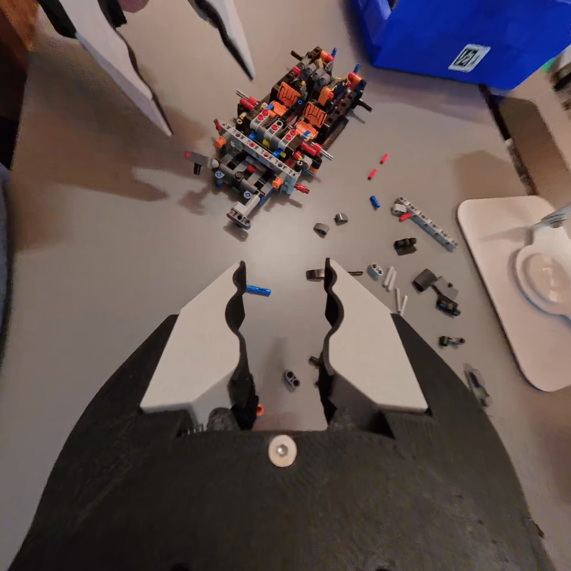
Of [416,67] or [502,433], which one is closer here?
[502,433]

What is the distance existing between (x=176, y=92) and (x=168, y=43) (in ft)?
0.24

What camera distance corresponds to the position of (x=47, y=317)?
177mm

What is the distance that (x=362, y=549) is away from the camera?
0.124 feet

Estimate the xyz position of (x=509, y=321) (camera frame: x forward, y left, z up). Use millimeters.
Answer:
(262, -245, -39)

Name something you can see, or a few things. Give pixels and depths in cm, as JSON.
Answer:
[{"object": "white tray", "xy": [506, 278], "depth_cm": 27.8}, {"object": "grey beam", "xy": [426, 222], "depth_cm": 27.1}, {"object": "blue box", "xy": [448, 37], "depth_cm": 30.8}, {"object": "blue pin", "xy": [259, 290], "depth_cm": 21.2}]

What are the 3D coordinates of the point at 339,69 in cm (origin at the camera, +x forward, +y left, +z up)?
(32.3, -7.2, 29.2)

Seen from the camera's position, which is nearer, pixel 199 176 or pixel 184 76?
pixel 199 176

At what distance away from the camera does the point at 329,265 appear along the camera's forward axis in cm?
12.5

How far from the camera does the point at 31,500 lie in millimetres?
149

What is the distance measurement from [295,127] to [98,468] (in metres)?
0.29

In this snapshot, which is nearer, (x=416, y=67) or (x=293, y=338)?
(x=293, y=338)

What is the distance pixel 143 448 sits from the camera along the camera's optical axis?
2.07 inches

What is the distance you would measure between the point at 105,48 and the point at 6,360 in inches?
8.44

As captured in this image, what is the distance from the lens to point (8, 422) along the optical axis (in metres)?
0.16

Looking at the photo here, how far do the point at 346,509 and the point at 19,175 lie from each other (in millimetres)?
310

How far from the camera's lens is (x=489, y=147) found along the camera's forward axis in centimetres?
34.7

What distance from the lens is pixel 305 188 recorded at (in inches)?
9.28
